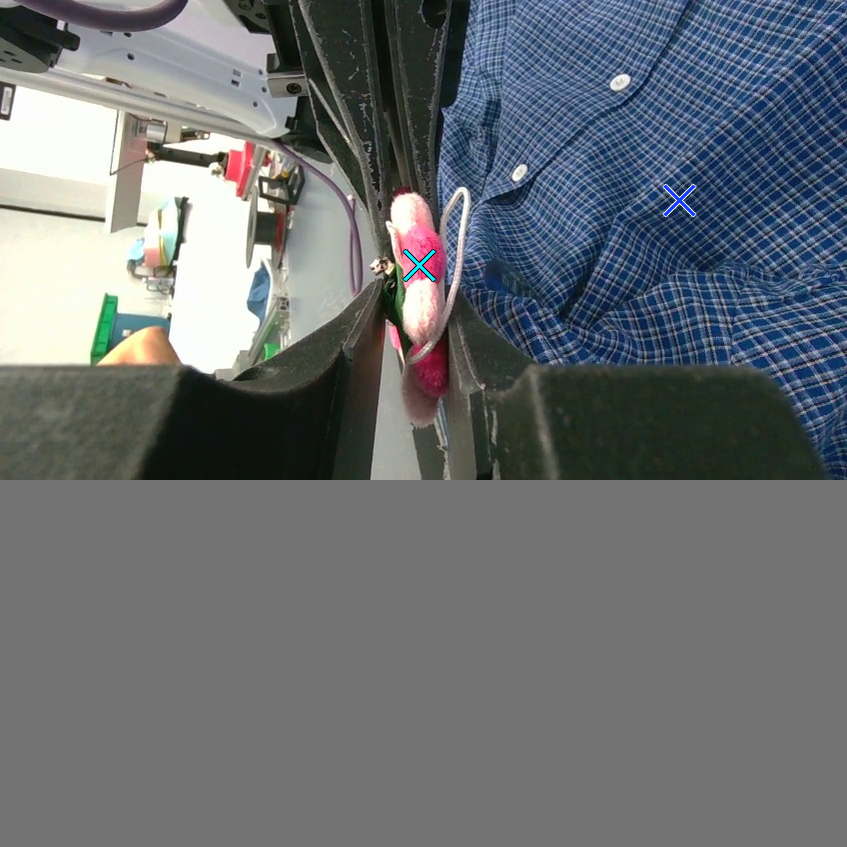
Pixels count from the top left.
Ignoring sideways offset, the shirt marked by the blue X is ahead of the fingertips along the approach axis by 6.1 cm.
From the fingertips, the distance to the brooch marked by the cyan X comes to 3.1 cm.
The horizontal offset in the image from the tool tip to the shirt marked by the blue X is 12.1 cm right.
